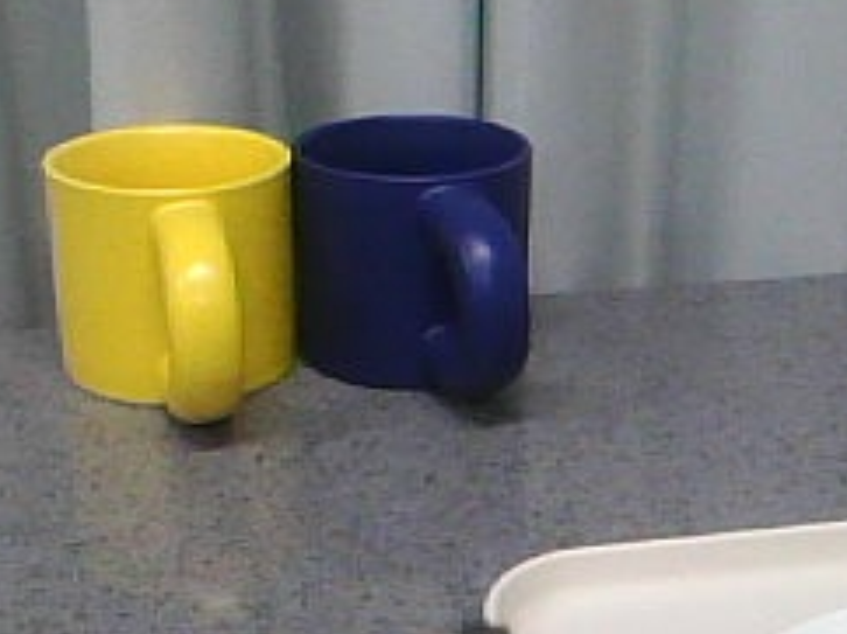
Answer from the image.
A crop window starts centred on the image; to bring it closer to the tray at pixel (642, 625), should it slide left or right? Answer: right
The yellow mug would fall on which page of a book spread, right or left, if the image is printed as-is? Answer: left
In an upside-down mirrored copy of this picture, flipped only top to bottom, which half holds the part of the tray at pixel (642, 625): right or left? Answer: right
